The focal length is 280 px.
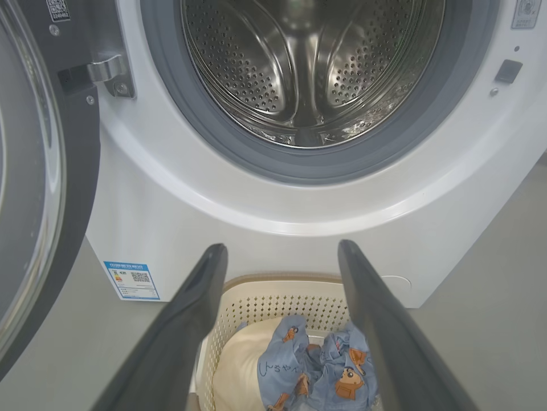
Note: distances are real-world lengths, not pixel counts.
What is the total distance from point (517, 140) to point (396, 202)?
0.503 feet

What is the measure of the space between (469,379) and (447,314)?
122 millimetres

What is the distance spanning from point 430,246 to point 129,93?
1.462ft

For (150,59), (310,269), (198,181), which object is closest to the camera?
(150,59)

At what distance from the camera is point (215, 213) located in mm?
375

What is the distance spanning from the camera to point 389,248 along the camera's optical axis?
429mm

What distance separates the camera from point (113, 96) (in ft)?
0.878

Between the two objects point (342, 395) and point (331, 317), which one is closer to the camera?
point (342, 395)

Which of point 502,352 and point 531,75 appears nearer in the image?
point 531,75

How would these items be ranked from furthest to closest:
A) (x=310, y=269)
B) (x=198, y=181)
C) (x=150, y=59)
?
(x=310, y=269), (x=198, y=181), (x=150, y=59)

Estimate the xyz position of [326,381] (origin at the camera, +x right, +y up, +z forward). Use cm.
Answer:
(7.7, -25.6, 40.9)

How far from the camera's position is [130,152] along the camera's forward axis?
31.1cm

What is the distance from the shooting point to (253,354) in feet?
1.305

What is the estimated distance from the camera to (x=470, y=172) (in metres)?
0.333

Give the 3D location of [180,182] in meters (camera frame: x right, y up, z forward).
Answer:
(-0.112, 0.028, 0.350)

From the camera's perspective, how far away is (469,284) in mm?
617

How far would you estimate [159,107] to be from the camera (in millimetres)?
286

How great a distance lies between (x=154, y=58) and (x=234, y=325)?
15.47 inches

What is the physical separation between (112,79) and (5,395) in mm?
481

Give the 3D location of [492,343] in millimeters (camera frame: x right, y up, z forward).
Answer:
(424, -268, 518)

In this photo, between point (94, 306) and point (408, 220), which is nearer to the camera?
point (408, 220)

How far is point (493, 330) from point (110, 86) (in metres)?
0.745

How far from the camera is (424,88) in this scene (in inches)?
11.75
